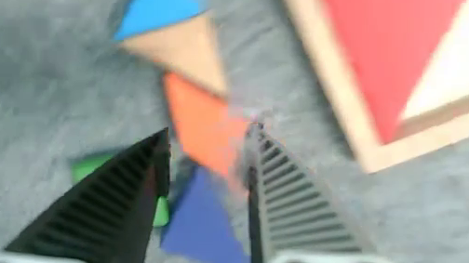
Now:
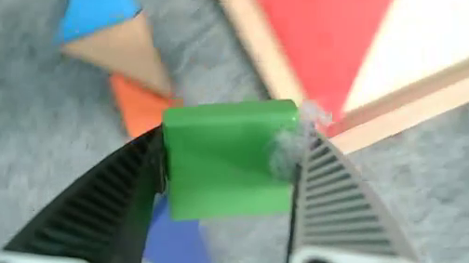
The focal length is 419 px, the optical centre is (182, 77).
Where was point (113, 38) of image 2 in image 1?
[176, 36]
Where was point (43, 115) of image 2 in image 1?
[93, 112]
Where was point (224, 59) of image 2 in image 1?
[283, 62]
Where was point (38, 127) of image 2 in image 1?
[87, 124]
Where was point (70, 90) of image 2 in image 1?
[123, 87]
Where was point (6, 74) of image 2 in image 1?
[60, 69]
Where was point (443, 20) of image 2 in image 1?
out of view
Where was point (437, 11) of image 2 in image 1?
out of view
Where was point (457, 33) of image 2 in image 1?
out of view
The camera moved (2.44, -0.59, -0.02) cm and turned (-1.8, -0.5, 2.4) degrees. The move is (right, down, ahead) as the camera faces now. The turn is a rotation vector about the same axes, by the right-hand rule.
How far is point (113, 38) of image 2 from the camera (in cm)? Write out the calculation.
Match in image 1: (176, 36)
Lens distortion: small
Without the rotation = (176, 36) rotated by (1.8, 0.5, -2.4) degrees = (178, 23)
Shift in x = 178 - 113 = 65 px
Pixels from centre = 178 - 182 = -4 px
Depth = (focal length · move right - pixels from centre · move ahead) / shift = (419 · 2.44 - (-4) · (-0.02)) / 65 = (1022.36 - 0.08) / 65 = 1022.28 / 65 = 15.7 cm
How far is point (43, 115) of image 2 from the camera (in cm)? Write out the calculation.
Match in image 1: (93, 112)
Lens distortion: small
Without the rotation = (93, 112) rotated by (1.8, 0.5, -2.4) degrees = (98, 102)
Shift in x = 98 - 43 = 55 px
Pixels from centre = 98 - 182 = -84 px
Depth = (focal length · move right - pixels from centre · move ahead) / shift = (419 · 2.44 - (-84) · (-0.02)) / 55 = (1022.36 - 1.68) / 55 = 1020.68 / 55 = 18.6 cm
